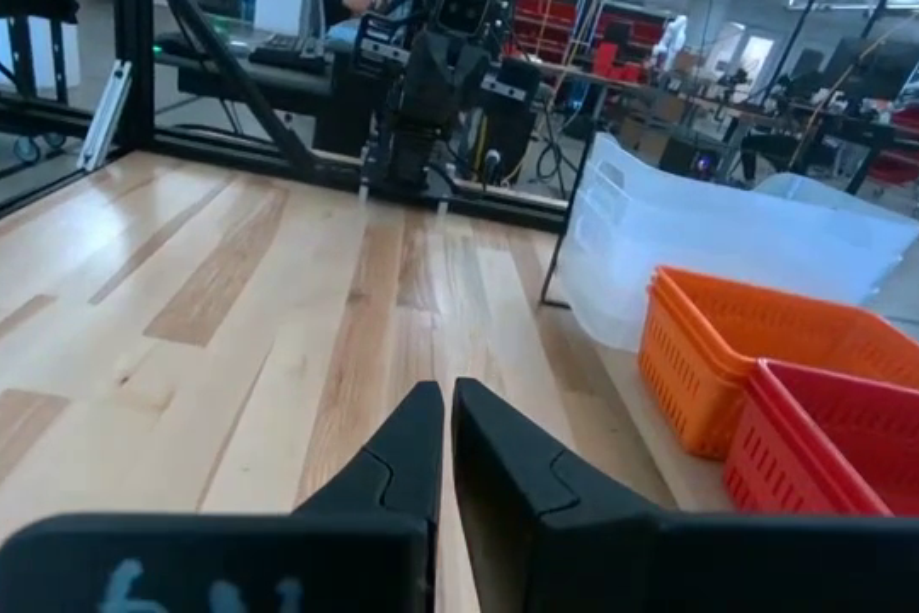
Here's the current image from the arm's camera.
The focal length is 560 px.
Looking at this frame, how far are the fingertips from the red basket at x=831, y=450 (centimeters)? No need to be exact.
I'd put it at 20cm.

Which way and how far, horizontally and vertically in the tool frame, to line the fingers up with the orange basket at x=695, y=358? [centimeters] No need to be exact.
The gripper should go 16cm right and 8cm down.

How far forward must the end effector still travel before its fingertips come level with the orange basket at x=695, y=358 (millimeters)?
The orange basket at x=695, y=358 is 187mm ahead.

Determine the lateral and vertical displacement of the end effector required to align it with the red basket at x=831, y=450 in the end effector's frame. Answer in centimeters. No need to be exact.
You'd move 17cm right and 8cm down.

